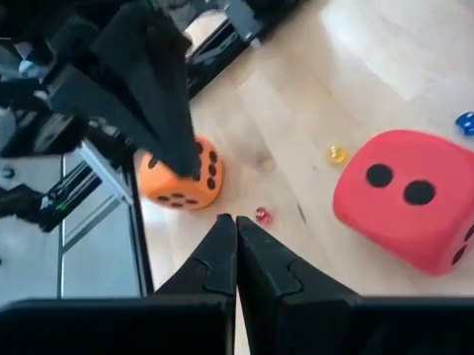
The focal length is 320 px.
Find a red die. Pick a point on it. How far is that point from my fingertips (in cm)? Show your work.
Where the fingertips would meet: at (237, 229), depth: about 10.9 cm
Red die: at (418, 195), depth: about 20.3 cm
Forward = object depth - fingertip depth = 20.3 - 10.9 = 9.4 cm
Right of the fingertips: about 12.5 cm
Down from the fingertips: about -0.5 cm
Total distance = sqrt(forward^2 + right^2 + down^2) = sqrt(9.4^2 + 12.5^2 + (-0.5)^2) = 15.6 cm
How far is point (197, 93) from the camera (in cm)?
53.9
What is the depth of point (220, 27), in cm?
52.6
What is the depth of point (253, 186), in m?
0.391
